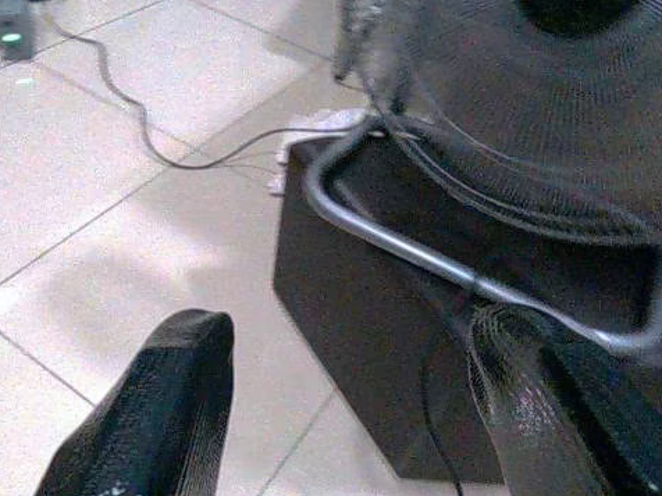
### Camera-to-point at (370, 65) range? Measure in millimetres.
Maybe 603 millimeters.

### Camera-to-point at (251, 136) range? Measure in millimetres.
Maybe 1277 millimeters.

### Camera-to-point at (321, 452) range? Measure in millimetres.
Maybe 822 millimeters.

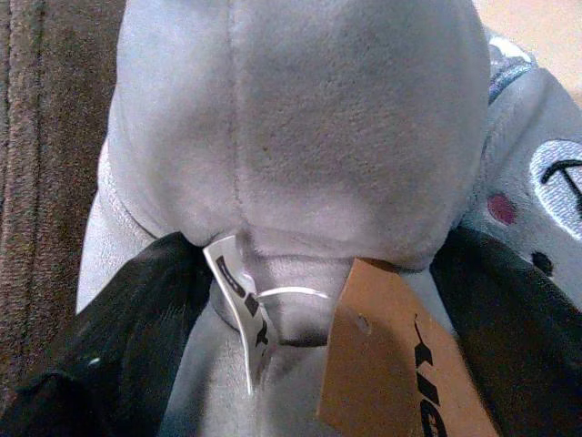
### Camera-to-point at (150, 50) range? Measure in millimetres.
Maybe 64 millimeters.

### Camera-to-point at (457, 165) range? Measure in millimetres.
Maybe 70 millimeters.

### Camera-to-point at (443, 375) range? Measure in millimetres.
Maybe 77 millimeters.

